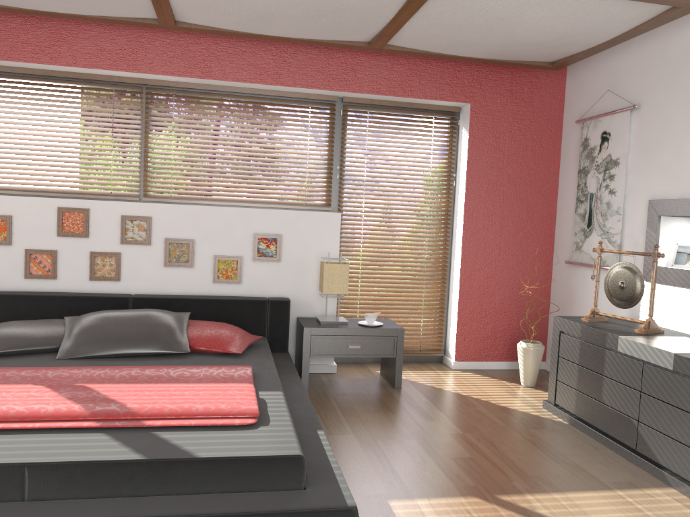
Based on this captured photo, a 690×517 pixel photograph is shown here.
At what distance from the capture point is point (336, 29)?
3.77m

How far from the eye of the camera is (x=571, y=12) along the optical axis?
3.27 metres

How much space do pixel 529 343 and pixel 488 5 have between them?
7.64ft

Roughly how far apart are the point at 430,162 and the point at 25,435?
3516 millimetres

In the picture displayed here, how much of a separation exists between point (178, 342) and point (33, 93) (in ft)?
7.17

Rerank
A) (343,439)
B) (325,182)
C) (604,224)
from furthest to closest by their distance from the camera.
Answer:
(325,182)
(604,224)
(343,439)

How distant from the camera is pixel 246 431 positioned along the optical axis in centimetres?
234

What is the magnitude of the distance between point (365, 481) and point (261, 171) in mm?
2682

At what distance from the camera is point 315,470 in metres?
2.30

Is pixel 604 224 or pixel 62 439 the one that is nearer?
pixel 62 439

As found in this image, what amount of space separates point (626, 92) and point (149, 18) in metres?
3.21

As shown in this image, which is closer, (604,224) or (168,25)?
(168,25)

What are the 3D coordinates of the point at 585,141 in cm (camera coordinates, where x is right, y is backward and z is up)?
(180, -447, 88)

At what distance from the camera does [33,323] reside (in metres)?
3.50

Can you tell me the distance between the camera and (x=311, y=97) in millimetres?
4565

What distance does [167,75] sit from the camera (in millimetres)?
4207

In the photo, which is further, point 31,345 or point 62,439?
point 31,345

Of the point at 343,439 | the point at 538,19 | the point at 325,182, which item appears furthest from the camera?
the point at 325,182

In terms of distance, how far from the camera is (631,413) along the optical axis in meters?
3.06

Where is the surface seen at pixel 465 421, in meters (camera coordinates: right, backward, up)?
(0.71, -3.53, -0.96)

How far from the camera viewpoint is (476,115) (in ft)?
15.3

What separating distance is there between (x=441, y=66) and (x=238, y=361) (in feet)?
8.96

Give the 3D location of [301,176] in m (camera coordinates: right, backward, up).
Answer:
(-0.34, -4.61, 0.63)
